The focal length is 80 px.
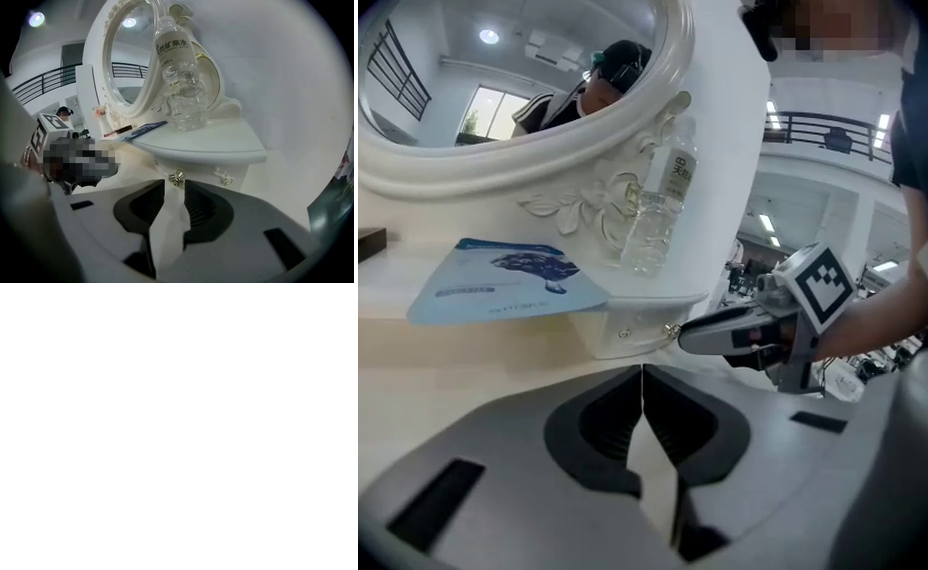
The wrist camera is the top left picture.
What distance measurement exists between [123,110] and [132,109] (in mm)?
90

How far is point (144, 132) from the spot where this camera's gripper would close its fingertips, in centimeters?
14.0

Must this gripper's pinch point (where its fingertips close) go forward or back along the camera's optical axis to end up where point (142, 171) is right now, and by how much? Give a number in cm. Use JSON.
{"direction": "forward", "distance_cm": 11.5}

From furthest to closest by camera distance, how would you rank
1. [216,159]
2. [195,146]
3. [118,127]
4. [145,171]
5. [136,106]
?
[118,127] > [136,106] > [145,171] > [195,146] > [216,159]

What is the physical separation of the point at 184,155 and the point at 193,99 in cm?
9.0

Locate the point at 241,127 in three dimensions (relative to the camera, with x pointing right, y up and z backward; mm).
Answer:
(102, 21, -111)

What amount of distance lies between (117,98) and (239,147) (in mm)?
564

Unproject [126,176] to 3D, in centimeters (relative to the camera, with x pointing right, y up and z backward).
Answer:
(-14.5, -10.5, -21.5)

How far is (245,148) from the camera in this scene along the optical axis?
0.062 m

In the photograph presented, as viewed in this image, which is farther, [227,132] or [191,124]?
[191,124]

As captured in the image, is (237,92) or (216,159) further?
(237,92)

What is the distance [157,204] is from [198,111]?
0.461 feet

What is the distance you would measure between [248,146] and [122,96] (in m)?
0.570

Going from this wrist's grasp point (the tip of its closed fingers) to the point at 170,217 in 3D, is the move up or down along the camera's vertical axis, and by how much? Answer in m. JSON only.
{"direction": "down", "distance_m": 0.068}

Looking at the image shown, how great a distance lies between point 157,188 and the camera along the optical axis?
85 mm

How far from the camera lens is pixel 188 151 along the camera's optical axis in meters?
0.082

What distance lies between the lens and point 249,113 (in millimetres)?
161

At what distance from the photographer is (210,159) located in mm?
69

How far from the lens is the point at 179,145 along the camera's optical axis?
98 millimetres

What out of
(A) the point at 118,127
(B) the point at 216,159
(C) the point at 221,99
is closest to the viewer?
(B) the point at 216,159

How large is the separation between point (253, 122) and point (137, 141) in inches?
10.66

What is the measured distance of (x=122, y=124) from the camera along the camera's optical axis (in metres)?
0.453

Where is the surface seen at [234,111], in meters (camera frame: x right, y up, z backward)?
(0.120, 0.060, -0.147)

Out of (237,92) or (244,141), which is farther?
(237,92)

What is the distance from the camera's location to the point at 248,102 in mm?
154

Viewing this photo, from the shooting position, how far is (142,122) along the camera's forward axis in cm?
33.3

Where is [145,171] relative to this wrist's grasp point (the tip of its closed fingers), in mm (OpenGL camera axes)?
(-77, -33, -110)
